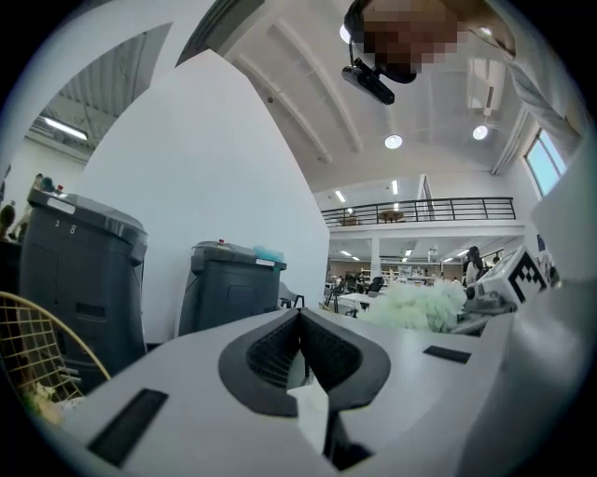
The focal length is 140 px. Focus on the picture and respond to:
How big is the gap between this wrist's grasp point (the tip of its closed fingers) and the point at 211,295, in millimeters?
682

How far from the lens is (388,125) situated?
3.539 metres

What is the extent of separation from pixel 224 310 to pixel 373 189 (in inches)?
272.05

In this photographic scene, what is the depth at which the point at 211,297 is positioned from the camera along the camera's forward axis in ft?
1.936

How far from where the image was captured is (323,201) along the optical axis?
749.3 cm

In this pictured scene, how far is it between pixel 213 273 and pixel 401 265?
4703 millimetres

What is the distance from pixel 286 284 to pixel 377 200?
6.491 meters

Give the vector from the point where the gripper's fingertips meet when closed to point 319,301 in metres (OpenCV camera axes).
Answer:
(0.454, 1.326, 2.880)

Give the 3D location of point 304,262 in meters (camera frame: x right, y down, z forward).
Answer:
(0.103, 0.402, 2.517)

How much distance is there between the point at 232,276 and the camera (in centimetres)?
65.1

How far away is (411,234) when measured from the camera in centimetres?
366.8

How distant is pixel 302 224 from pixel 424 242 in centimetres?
437.0

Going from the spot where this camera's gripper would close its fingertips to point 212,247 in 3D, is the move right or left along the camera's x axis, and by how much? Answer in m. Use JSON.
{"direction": "left", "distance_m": 0.435}

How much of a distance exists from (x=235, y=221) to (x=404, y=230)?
4.648m

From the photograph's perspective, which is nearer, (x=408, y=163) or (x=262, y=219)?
(x=262, y=219)

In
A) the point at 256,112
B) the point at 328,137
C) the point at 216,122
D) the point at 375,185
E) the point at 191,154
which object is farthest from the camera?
the point at 375,185

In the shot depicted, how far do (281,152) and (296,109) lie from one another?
348.4 cm

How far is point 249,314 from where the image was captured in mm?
694

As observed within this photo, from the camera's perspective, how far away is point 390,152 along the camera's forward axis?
4.293 meters

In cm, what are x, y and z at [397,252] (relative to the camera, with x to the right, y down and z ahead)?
(416.7, 54.1, 520.5)

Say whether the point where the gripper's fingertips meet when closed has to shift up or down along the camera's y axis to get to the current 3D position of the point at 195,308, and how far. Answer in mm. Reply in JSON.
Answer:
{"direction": "down", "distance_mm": 297}

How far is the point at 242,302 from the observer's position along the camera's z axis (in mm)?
674

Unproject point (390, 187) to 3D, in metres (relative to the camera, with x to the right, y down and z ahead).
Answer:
(4.022, -2.313, 5.342)

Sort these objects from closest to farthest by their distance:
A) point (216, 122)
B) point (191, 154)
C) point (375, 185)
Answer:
1. point (191, 154)
2. point (216, 122)
3. point (375, 185)

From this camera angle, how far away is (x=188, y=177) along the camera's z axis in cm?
102.8

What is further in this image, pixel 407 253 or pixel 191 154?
pixel 407 253

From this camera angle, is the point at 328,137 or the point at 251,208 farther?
the point at 328,137
